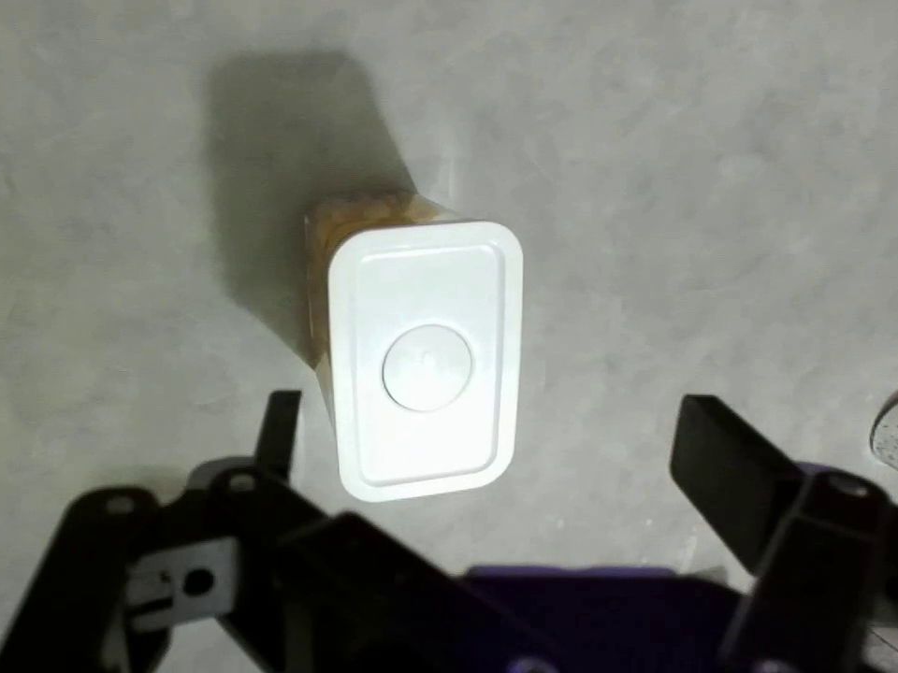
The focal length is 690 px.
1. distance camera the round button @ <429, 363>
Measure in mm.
373 mm
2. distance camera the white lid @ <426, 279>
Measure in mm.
356 mm
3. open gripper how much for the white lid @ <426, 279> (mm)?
104 mm
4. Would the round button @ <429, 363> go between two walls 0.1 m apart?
yes
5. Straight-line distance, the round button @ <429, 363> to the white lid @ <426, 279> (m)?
0.048 m
